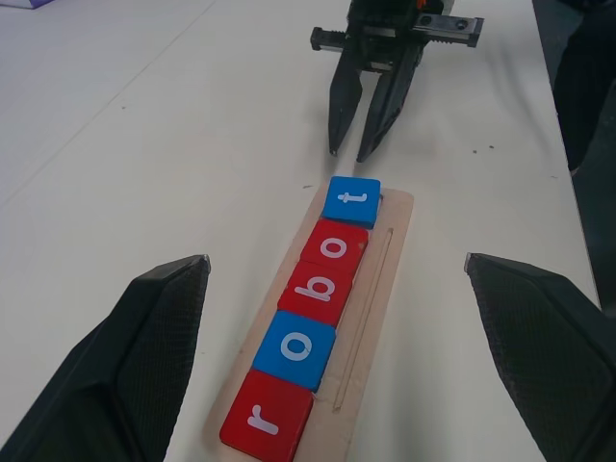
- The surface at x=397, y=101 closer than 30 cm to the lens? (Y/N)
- Y
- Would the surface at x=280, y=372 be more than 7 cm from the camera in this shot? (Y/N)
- Y
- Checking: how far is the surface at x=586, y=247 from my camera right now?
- Approximately 20.6 cm
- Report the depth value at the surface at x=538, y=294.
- Approximately 7.3 cm
